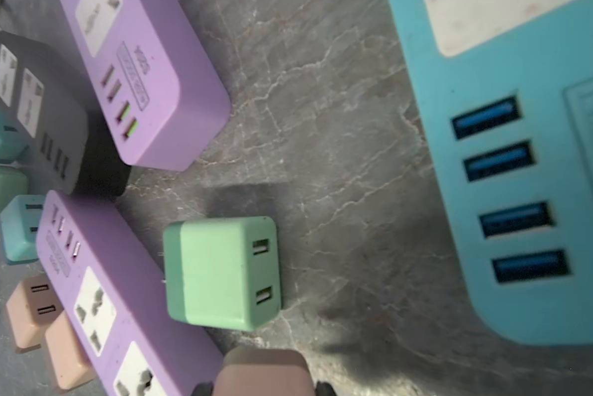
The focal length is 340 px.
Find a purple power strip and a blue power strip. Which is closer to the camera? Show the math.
Purple power strip: at (163, 98), depth ≈ 13.7 cm
Blue power strip: at (575, 98), depth ≈ 6.5 cm
Compare the depths: 6.5 < 13.7
Answer: blue power strip
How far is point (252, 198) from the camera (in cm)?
15.1
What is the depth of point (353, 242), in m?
0.124
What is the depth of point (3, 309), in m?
0.359
